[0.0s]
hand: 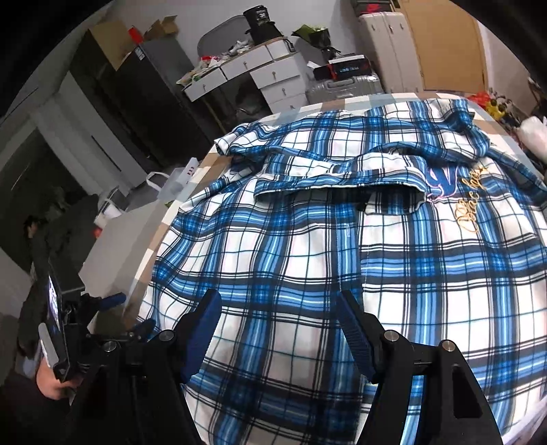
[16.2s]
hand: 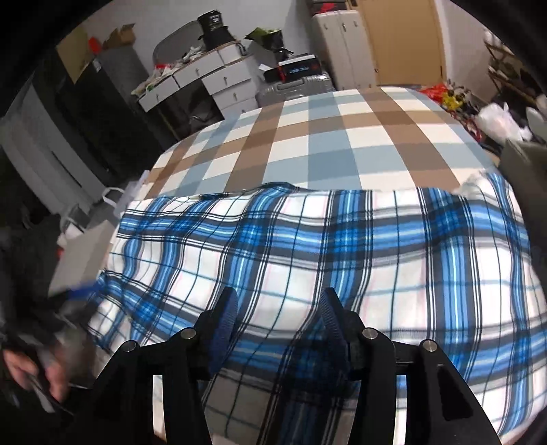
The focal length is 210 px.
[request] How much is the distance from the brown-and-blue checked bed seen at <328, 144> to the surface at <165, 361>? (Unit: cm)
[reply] 30.8 cm
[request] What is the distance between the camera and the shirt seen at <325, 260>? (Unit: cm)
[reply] 16.6 cm
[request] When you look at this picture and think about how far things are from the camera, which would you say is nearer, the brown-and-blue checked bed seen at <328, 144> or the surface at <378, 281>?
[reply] The surface at <378, 281>
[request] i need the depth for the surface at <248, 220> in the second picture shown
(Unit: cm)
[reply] 20.1 cm
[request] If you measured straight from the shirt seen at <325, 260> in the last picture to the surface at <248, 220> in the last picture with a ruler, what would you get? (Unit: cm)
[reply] 8.2 cm
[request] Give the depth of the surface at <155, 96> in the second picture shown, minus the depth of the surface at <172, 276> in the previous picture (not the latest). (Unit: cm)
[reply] 83.2 cm
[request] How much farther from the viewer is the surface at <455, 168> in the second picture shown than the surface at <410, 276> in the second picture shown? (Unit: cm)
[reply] 5.7 cm
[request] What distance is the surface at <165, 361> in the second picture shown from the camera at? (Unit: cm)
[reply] 5.9 cm
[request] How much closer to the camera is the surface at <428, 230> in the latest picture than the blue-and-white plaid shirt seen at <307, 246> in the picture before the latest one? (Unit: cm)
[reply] 7.2 cm
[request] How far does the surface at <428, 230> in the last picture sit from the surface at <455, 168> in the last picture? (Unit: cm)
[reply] 13.6 cm
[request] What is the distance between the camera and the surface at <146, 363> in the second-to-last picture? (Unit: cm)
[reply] 5.3 cm
